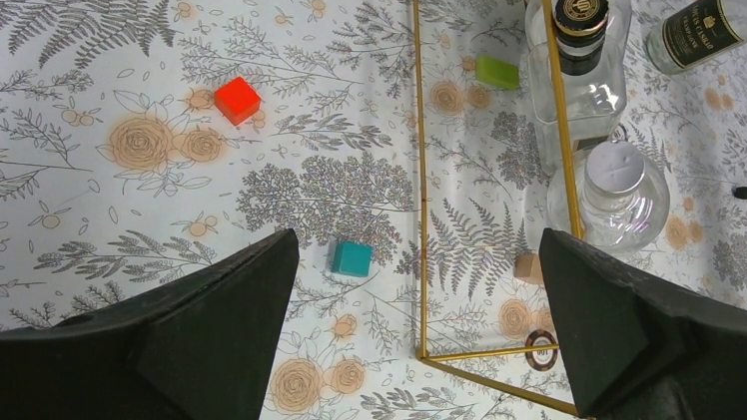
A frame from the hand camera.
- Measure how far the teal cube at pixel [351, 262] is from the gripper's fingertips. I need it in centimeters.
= 21.1
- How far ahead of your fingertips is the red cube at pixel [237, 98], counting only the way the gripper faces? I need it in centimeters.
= 18.8
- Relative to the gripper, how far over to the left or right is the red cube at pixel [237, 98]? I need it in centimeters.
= left: 14.7
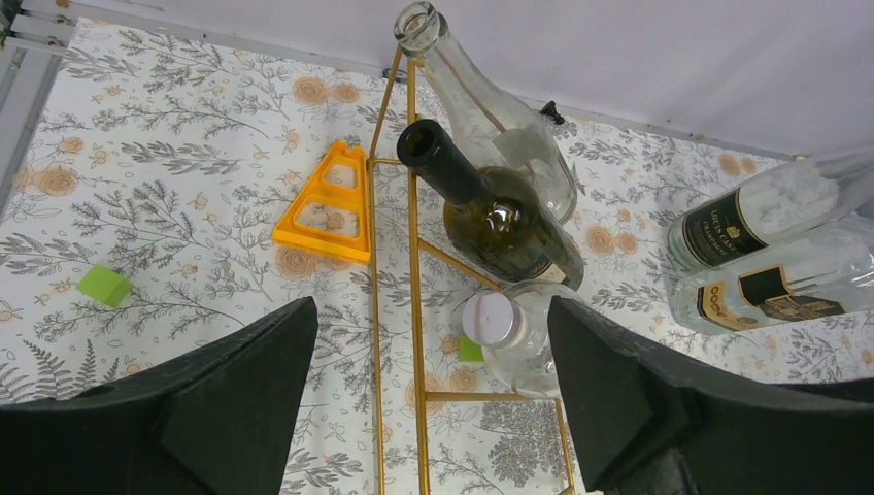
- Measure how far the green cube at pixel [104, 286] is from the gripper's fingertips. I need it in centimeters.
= 34.6
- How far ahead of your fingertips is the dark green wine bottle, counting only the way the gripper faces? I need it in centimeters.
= 12.9
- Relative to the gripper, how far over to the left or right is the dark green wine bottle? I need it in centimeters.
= right: 4.8
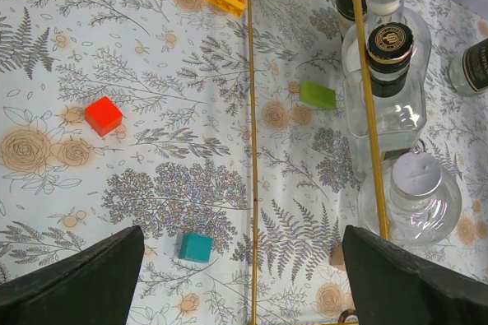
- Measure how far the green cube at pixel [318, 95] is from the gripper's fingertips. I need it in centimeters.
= 37.6
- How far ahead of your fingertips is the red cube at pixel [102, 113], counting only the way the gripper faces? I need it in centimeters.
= 19.2
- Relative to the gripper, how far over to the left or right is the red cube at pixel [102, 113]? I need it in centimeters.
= left: 13.9
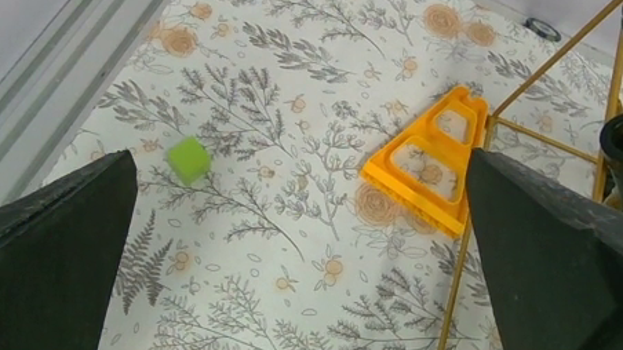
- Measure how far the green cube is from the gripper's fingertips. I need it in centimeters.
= 32.6
